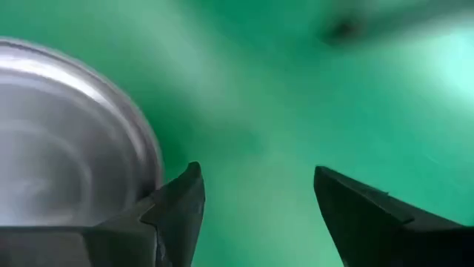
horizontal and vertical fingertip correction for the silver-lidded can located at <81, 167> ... Left 75 mm / up 9 mm.
